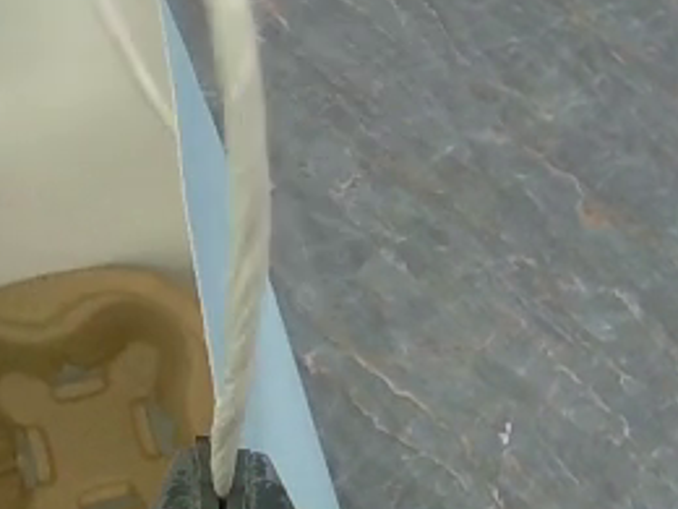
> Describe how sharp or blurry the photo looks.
Somewhat soft and blurry
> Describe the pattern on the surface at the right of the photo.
Grey marbling with pale and rusty streaks
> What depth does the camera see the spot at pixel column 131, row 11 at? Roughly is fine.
around 0.23 m
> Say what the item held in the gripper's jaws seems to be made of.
It seems to be made of twisted, off-white cord or rope fibre.
